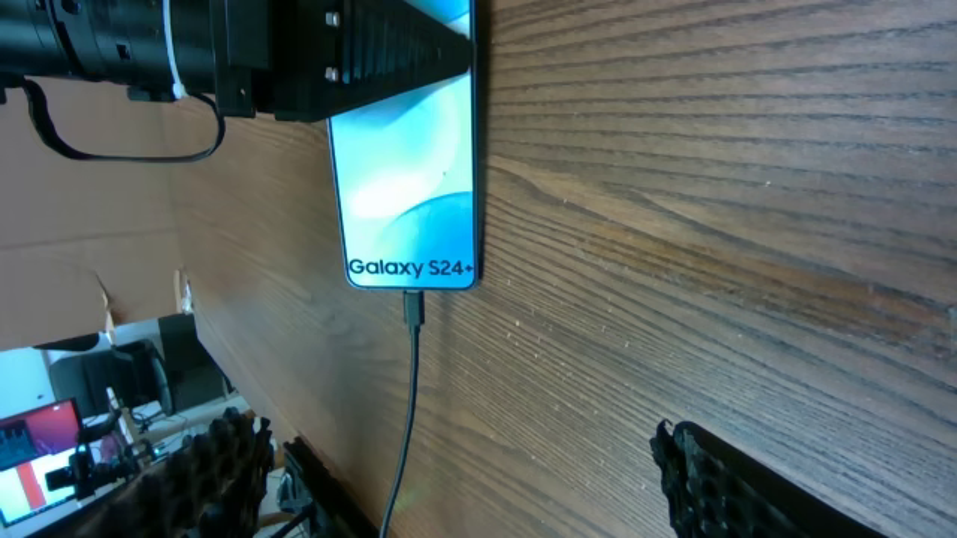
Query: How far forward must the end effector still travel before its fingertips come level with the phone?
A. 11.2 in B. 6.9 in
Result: B
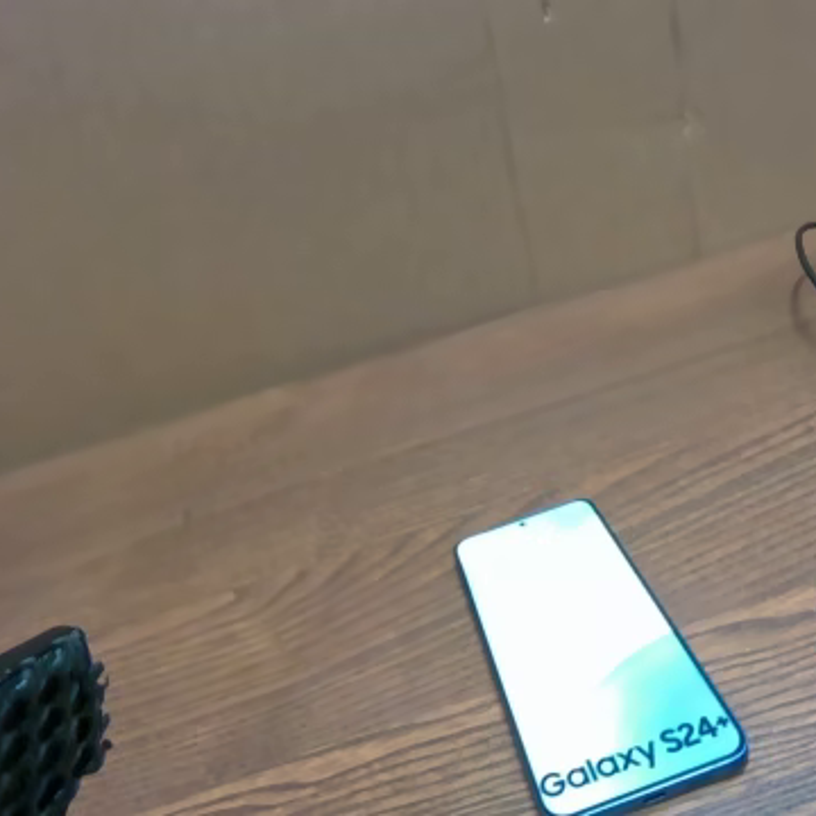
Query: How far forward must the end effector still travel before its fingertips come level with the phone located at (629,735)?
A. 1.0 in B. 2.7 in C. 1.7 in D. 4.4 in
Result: D
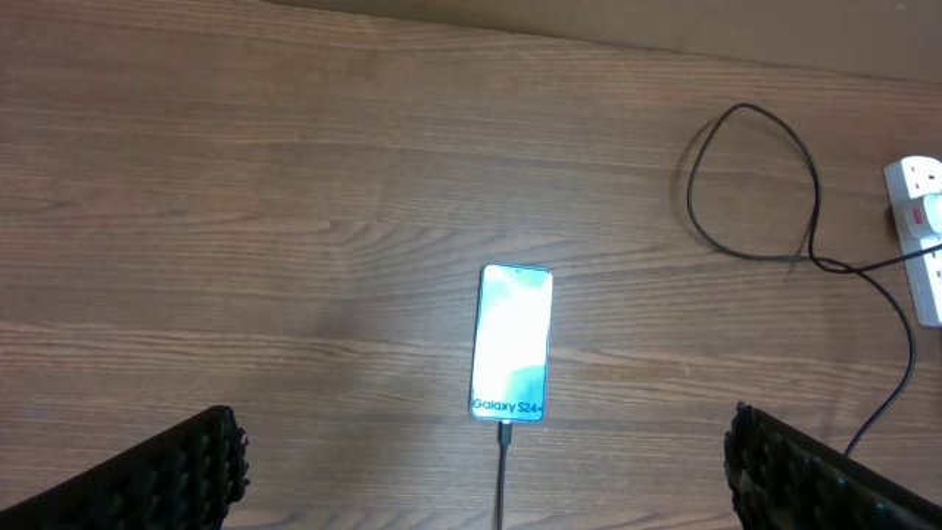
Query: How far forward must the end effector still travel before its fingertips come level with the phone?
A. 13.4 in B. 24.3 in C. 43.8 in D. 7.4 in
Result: A
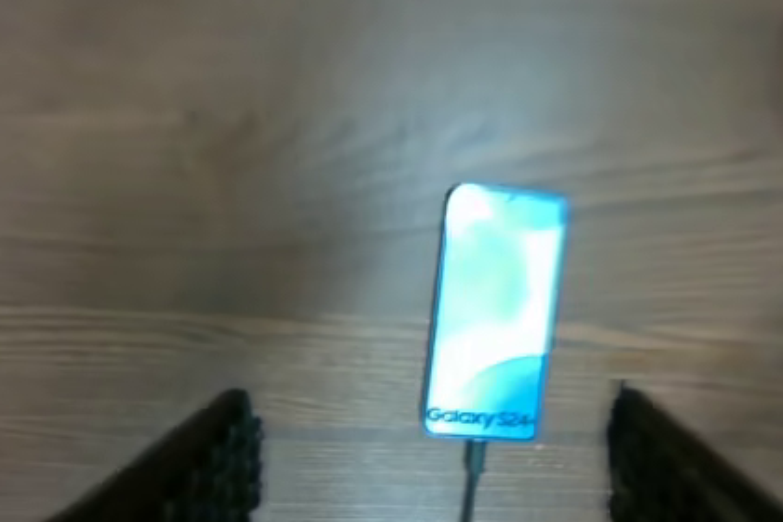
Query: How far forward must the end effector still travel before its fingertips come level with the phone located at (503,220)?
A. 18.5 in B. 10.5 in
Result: B
